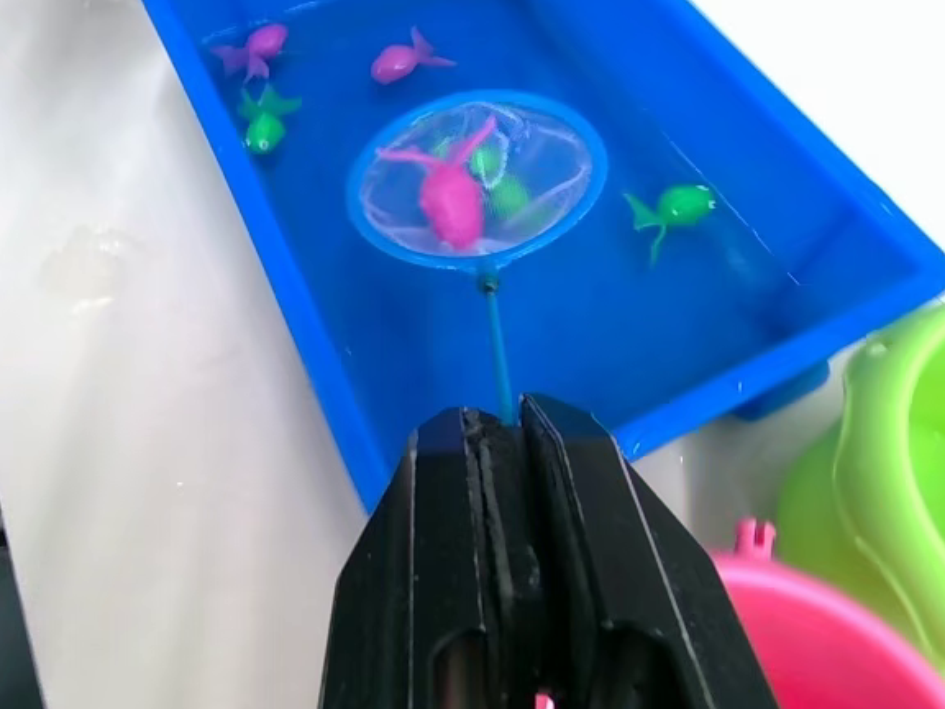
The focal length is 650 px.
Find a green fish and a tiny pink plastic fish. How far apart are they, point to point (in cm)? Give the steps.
Green fish: pixel (683, 205), depth ≈ 25.6 cm
Tiny pink plastic fish: pixel (264, 45), depth ≈ 31.9 cm
Difference across the image ≈ 21.0 cm
Depth difference = 31.9 − 25.6 = 6.3 cm
Total distance = √(difference across the image² + depth difference²) = √(21.0² + 6.3²) = 21.9 cm
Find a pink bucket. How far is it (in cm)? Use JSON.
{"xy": [865, 706], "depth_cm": 15.4}
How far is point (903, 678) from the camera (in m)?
0.147
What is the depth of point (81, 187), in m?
0.326
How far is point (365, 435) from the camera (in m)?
0.183
